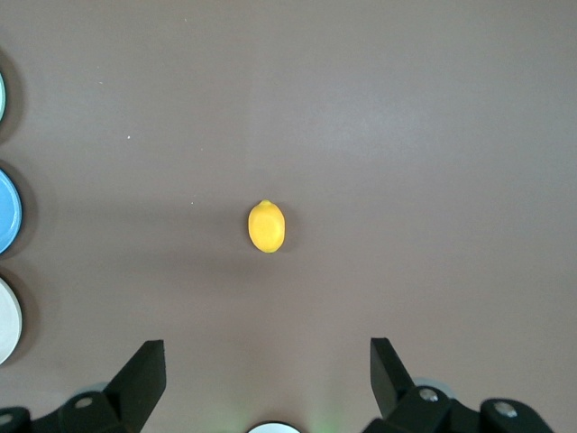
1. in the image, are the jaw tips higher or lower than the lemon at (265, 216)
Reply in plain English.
The jaw tips are lower in the image.
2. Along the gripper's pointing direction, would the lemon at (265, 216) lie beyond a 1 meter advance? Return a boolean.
False
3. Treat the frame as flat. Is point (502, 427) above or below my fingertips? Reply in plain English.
In the frame, point (502, 427) is below the fingertips.
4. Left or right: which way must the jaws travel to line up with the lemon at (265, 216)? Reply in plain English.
The lateral correction needed for the lemon at (265, 216) is to the left.
